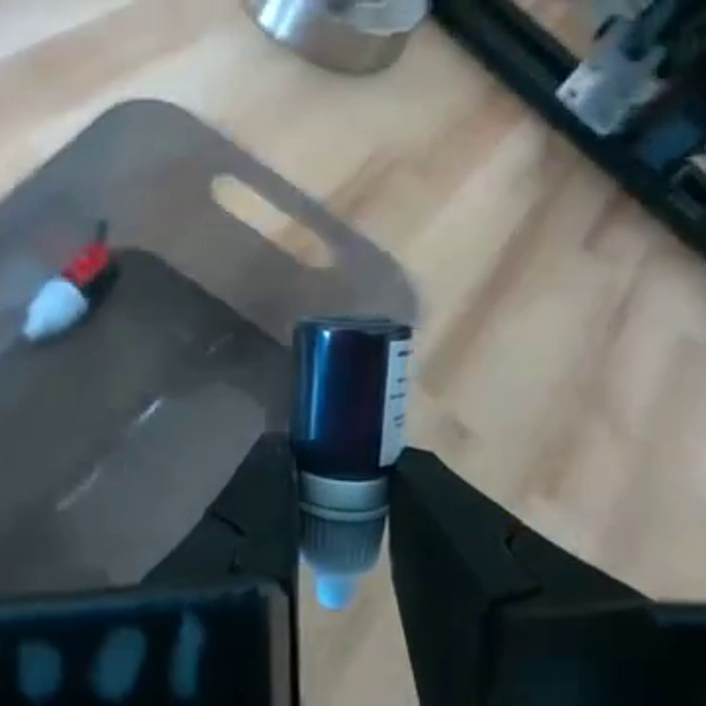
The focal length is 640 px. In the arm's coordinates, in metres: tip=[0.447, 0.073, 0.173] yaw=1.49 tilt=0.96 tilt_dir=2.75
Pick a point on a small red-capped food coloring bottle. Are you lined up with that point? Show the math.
Small red-capped food coloring bottle: pixel (57, 306)
Going straight down, the gripper lands at: (360, 471)
Offset right in the image ≈ -0.058 m
Offset up in the image ≈ 0.108 m
Image right, in the arm's axes = (cos(yaw), sin(yaw)) = (cos(1.49), sin(1.49)) = (0.081, 0.997)
Image up, in the arm's axes = (-sin(yaw), cos(yaw)) = (-0.997, 0.081)
Move = offset right × image right + offset up × image up = -0.058 × (0.081, 0.997) + 0.108 × (-0.997, 0.081) = (-0.112, -0.049) m
New position = tip + move = (0.447, 0.073) + (-0.112, -0.049) = (0.335, 0.024) m
Distance to move = √((-0.112)² + (-0.049)²) = 0.122 m
Lined up (within 0.02 m)? 0.122 ≥ 0.02, so no
